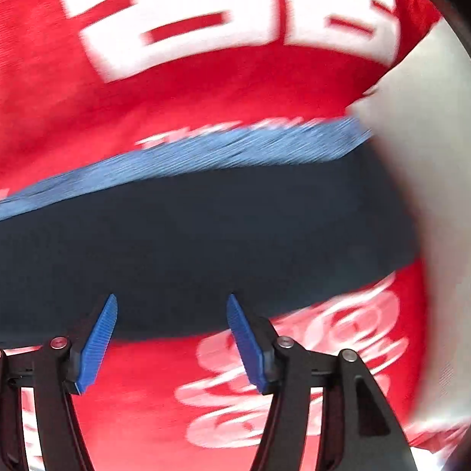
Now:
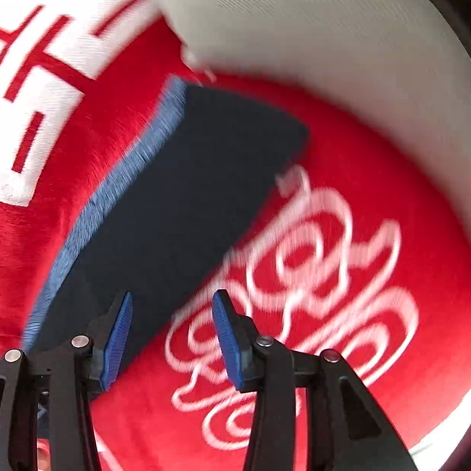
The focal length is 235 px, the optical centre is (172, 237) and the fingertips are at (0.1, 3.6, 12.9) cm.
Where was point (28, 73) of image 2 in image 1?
out of view
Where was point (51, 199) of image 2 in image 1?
[139, 91]
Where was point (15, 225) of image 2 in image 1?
[78, 89]
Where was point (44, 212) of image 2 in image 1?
[122, 97]
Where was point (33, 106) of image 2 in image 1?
[232, 7]
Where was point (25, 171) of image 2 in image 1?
[152, 50]
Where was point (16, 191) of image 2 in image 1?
[121, 58]
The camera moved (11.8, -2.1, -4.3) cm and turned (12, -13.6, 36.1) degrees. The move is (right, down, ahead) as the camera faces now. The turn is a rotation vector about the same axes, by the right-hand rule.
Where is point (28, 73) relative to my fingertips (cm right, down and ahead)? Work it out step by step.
Match in image 1: out of view, so can't triangulate
Depth ~ 17.0 cm
Right of the camera ~ -15.5 cm
Down from the camera ~ -17.8 cm
From the fingertips = (right, down, depth) - fingertips = (-15.5, -17.8, 17.0) - (0.1, 3.6, 12.9) = (-15.6, -21.4, 4.1) cm
Would closing now pinch that exact spot? no
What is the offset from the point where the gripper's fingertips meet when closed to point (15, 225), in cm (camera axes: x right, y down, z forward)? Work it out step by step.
Match in image 1: (78, 89)
Lens distortion: too large to triangulate
Depth ~ 27.2 cm
Right of the camera ~ -21.8 cm
Down from the camera ~ -1.7 cm
From the fingertips = (right, down, depth) - fingertips = (-21.8, -1.7, 27.2) - (0.1, 3.6, 12.9) = (-21.9, -5.3, 14.3) cm
Would closing now pinch that exact spot? no
